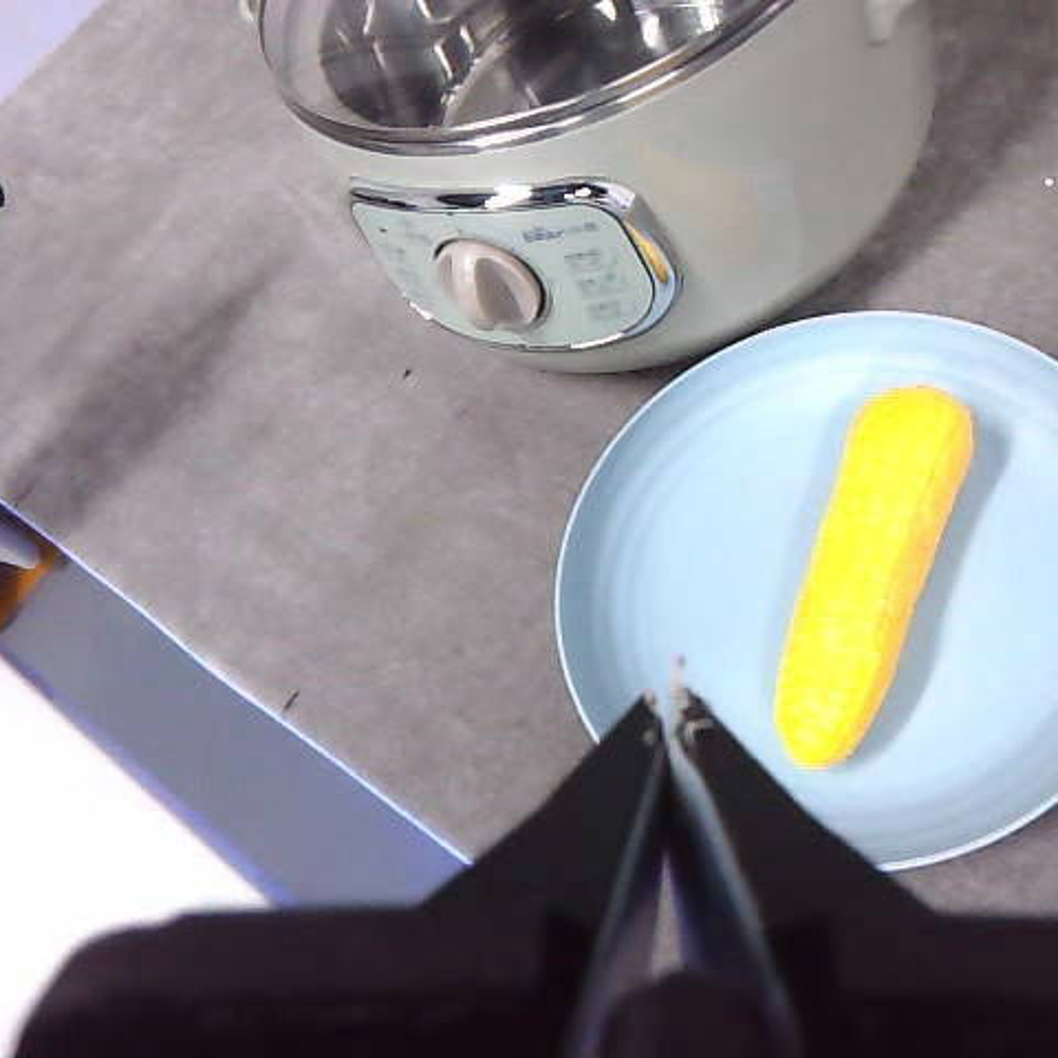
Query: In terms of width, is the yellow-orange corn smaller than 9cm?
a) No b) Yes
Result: b
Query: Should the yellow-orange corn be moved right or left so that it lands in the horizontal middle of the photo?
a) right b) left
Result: b
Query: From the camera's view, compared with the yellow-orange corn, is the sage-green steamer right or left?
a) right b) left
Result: b
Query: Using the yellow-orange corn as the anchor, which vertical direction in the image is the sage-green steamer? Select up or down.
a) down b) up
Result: b
